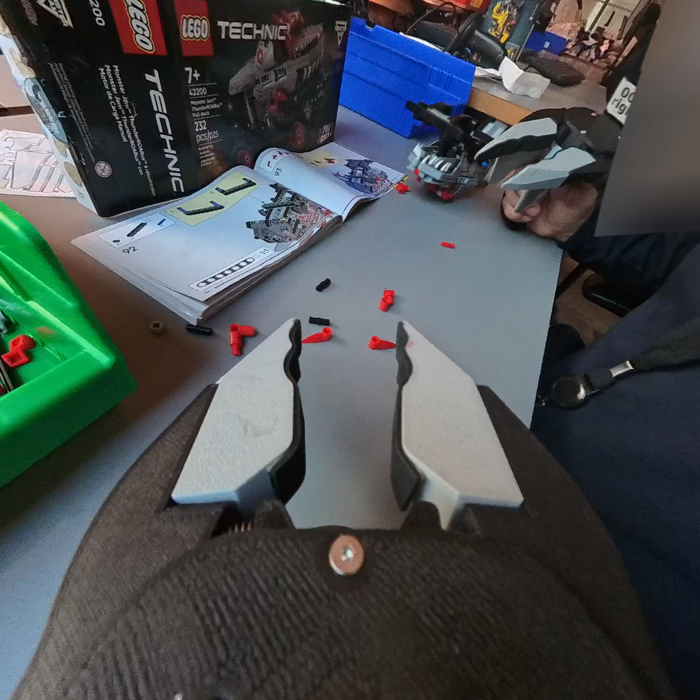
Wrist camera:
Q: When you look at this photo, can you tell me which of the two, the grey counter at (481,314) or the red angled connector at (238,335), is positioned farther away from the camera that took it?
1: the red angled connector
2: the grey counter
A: 2
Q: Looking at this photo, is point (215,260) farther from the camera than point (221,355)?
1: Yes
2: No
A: 1
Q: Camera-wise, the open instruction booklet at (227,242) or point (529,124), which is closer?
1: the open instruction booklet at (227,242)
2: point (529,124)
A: 1
